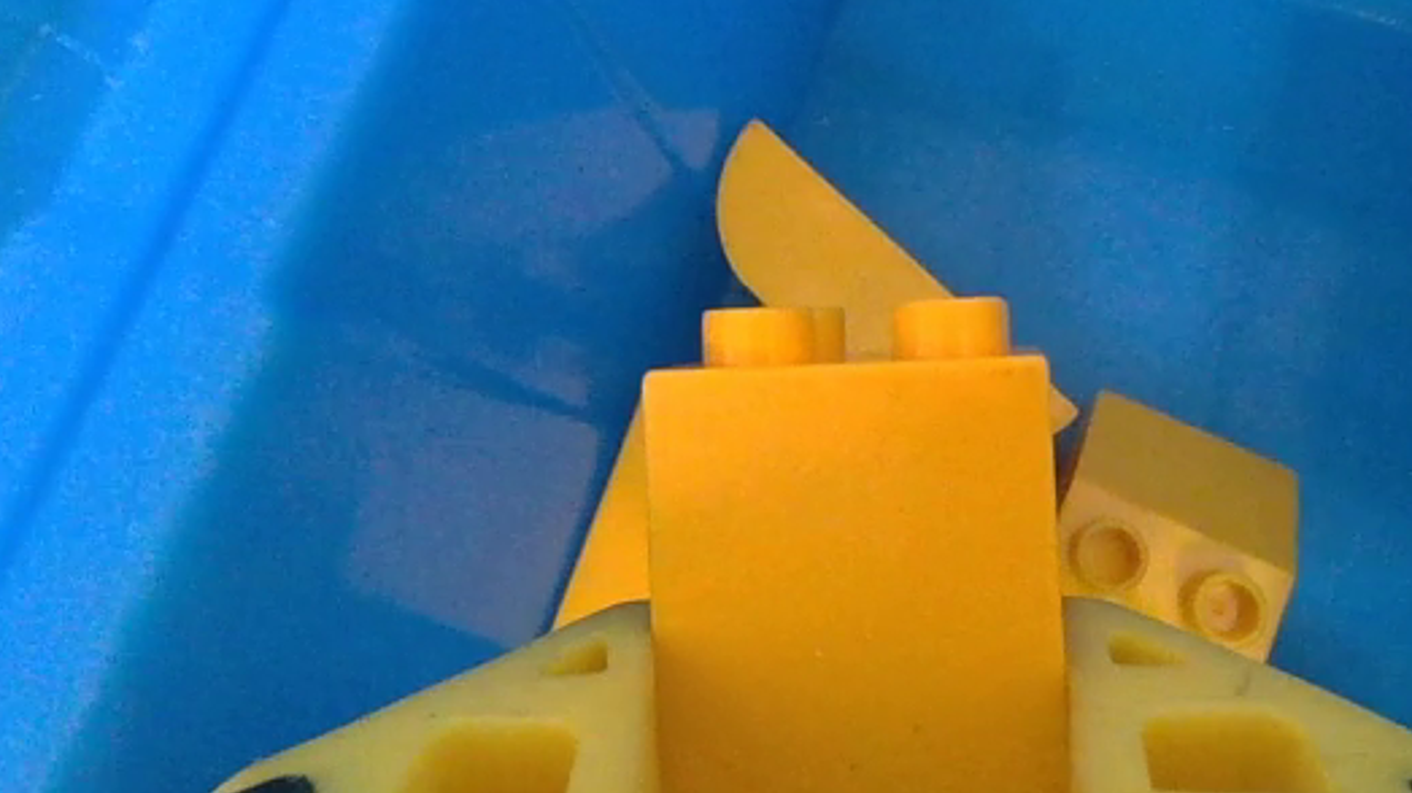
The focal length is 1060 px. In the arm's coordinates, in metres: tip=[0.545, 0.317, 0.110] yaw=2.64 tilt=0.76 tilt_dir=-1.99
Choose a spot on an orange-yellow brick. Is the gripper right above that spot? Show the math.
Orange-yellow brick: pixel (851, 589)
Going straight down, the gripper lands at: (860, 664)
Gap right in the picture ~ 0.001 m
Gap up in the picture ~ 0.006 m
Picture right, in the arm's axes = (cos(yaw), sin(yaw)) = (cos(2.64), sin(2.64)) = (-0.877, 0.481)
Picture up, in the arm's axes = (-sin(yaw), cos(yaw)) = (-0.481, -0.877)
Move = gap right * picture right + gap up * picture up = 0.001 * (-0.877, 0.481) + 0.006 * (-0.481, -0.877) = (-0.004, -0.005) m
Goal = tip + move = (0.545, 0.317) + (-0.004, -0.005) = (0.541, 0.312) m
Distance to move = sqrt((-0.004)**2 + (-0.005)**2) = 0.006 m
Lined up (within 0.02 m)? 0.006 < 0.02, so yes
